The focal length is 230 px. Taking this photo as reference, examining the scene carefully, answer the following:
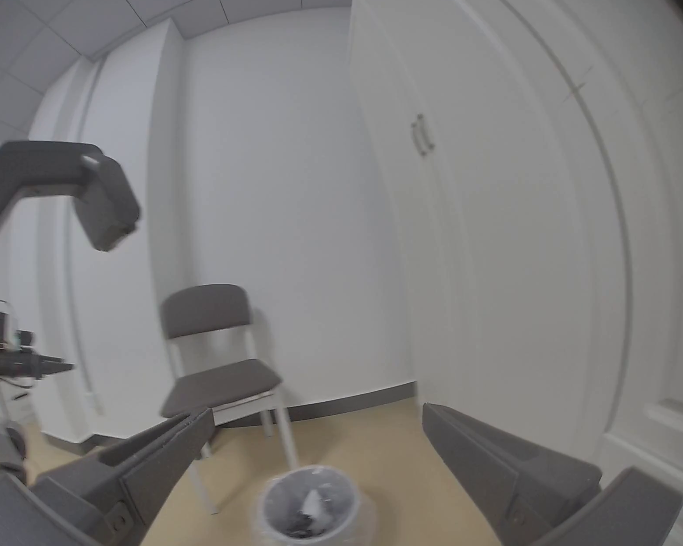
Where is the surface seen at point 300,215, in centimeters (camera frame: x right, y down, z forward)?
(-20.4, -29.0, 112.8)

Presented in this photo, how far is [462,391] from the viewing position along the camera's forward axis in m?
0.57

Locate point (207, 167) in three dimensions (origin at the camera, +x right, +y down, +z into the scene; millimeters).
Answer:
(-729, -610, 1090)

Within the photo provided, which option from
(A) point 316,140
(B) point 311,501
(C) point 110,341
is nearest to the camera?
(B) point 311,501

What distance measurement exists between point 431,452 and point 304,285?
92.5cm

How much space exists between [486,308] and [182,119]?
1.79 metres

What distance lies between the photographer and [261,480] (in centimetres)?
62.0

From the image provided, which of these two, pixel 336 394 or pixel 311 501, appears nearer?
pixel 311 501

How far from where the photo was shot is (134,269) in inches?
29.90

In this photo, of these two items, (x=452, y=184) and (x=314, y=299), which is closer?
(x=452, y=184)

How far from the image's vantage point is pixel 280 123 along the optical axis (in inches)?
45.24

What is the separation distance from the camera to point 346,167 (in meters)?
1.17

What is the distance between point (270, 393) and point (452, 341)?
1.906 feet

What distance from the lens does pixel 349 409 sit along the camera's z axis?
109.5 centimetres

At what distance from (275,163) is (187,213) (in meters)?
0.55

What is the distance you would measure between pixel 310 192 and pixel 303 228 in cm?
19.7

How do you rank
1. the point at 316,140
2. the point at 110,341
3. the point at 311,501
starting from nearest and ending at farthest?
the point at 311,501, the point at 110,341, the point at 316,140

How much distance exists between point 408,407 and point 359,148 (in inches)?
55.14

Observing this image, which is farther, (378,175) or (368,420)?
(378,175)

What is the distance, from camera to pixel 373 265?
115.4 centimetres

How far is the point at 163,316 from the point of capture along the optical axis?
2.498 ft

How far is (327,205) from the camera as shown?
45.10 inches

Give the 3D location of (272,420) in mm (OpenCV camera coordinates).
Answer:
(-360, 795, 1033)
